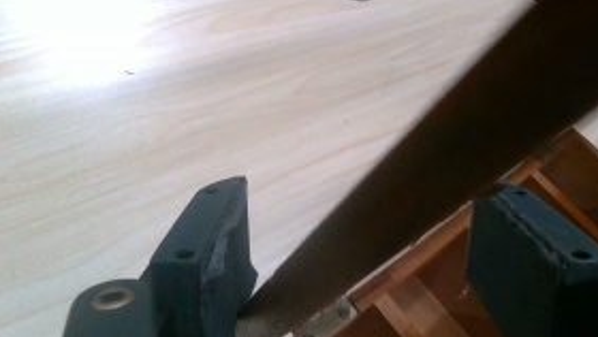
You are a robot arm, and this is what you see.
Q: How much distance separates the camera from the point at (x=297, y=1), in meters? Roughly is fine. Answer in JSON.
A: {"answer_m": 0.36}
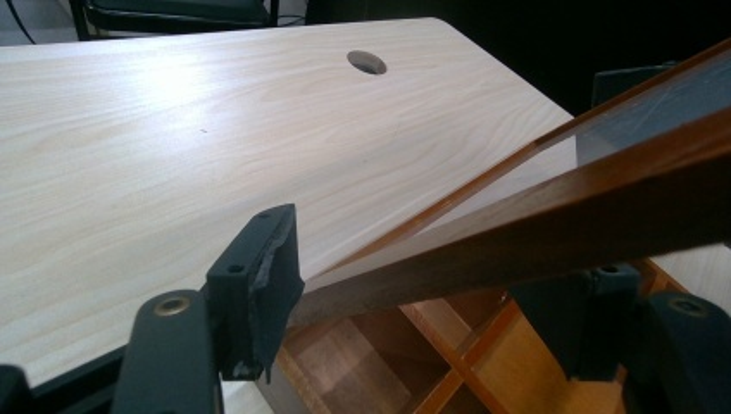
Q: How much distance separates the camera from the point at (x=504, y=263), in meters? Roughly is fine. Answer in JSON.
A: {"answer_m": 0.06}
